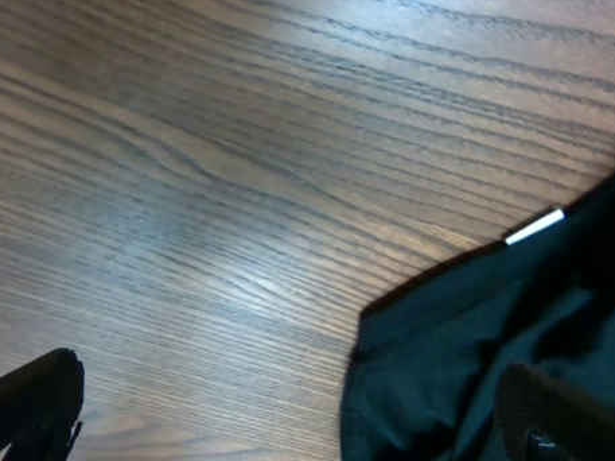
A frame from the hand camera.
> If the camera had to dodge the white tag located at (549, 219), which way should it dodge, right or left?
left
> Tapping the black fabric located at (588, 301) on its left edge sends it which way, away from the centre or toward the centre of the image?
away from the centre
